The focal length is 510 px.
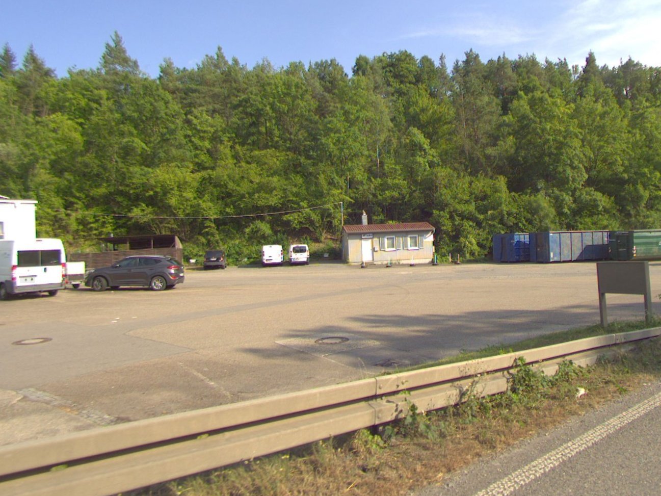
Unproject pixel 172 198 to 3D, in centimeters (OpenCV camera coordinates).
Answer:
(-1599, -493, 5285)

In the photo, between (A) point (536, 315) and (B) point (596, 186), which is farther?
(B) point (596, 186)

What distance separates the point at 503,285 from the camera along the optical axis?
834 inches

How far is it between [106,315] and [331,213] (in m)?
44.4

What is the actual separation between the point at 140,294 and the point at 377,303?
35.9ft

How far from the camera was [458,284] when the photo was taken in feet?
74.2

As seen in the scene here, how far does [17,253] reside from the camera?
70.1ft

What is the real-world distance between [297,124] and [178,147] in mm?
15793

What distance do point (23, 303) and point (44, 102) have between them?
6040cm

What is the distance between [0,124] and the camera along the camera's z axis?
58.2m

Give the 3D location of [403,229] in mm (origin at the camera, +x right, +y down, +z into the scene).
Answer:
(7060, -1674, 47949)

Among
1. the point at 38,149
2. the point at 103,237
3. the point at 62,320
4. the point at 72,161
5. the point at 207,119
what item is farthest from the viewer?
the point at 207,119

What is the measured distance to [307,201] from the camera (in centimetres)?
5477

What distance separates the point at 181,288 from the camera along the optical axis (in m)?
25.1

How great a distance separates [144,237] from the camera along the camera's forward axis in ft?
155

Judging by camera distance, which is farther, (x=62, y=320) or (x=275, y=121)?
(x=275, y=121)

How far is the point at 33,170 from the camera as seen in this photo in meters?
54.7

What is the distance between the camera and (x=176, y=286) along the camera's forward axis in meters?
26.9

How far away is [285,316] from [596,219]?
161 ft

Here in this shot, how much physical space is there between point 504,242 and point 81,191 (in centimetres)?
4279

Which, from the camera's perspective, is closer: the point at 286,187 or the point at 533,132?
the point at 286,187

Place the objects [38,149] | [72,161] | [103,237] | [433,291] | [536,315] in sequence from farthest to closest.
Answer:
[72,161] → [38,149] → [103,237] → [433,291] → [536,315]

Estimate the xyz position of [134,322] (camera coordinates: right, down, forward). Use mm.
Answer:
(-5309, 1947, 14315)
